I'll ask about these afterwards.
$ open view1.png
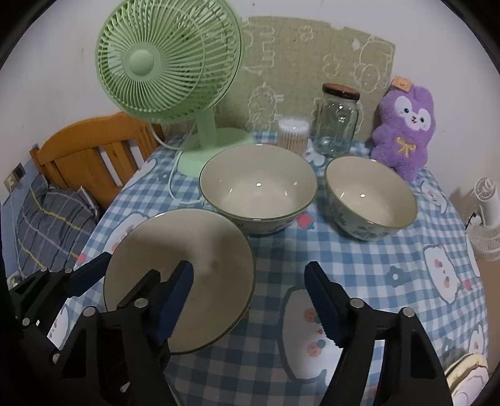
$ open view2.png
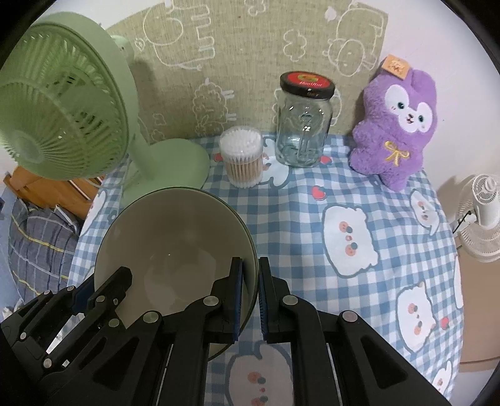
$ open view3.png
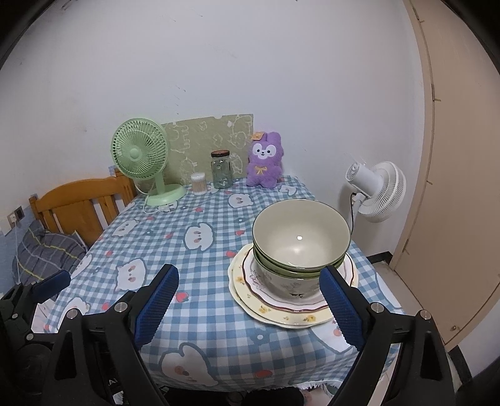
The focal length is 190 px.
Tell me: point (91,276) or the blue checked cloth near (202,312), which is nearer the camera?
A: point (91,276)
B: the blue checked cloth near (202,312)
B
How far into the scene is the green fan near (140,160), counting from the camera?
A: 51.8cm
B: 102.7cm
A
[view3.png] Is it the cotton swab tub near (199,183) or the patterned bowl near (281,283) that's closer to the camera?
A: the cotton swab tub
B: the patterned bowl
B
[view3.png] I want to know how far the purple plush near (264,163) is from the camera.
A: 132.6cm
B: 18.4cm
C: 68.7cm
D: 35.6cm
C
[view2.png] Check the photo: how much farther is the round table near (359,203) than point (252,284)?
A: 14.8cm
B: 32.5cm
A
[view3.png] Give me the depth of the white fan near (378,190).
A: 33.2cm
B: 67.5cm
B
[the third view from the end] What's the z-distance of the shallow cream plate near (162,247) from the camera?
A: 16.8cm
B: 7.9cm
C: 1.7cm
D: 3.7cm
A
